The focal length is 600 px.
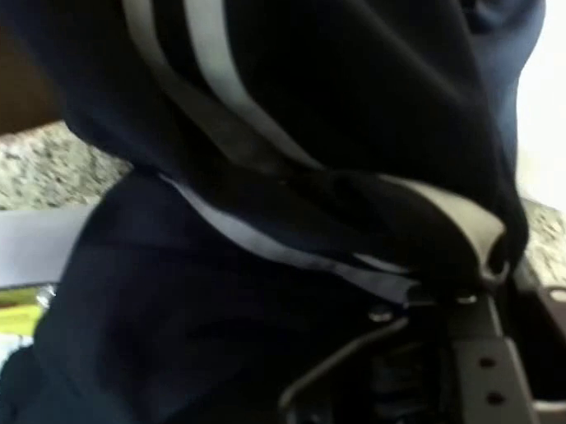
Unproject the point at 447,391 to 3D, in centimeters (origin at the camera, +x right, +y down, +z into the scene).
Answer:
(2.5, 2.8, 9.1)

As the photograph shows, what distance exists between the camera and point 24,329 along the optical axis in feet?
1.915

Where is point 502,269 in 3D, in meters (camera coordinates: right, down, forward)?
(0.052, 0.014, 0.137)

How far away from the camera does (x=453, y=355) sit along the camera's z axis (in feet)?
0.317

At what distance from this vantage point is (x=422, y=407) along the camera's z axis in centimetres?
12.4

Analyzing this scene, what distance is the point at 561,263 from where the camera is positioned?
31.75 inches

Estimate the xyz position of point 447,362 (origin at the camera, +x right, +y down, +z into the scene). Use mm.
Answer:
(27, 25, 95)

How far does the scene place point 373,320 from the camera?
11.7 centimetres

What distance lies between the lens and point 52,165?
61.8 cm

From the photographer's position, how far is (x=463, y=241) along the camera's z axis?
13.2cm

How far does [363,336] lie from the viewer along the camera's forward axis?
0.366 ft

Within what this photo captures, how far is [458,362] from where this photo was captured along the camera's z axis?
3.71 inches
